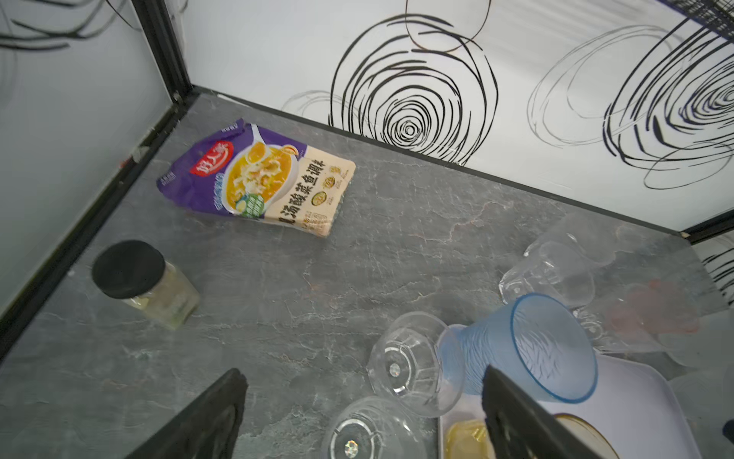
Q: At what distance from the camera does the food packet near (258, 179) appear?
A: Roughly 14.5 inches from the viewpoint.
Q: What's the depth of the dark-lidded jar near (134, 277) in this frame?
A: It's 7.8 inches away.
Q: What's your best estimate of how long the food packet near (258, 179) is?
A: 9.4 inches, roughly.
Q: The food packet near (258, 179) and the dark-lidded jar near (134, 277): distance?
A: Roughly 7.9 inches in a straight line.
